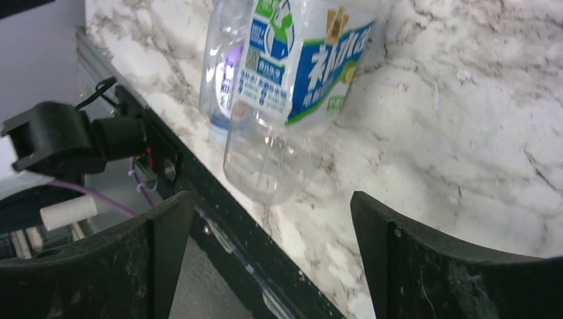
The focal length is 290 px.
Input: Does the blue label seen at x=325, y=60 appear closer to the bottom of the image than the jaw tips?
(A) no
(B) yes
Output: (A) no
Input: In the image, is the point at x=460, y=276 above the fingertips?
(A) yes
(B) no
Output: (B) no
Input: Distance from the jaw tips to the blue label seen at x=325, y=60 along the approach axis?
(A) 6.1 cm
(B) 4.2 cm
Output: (A) 6.1 cm
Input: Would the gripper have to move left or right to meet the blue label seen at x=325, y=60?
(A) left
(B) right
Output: (B) right
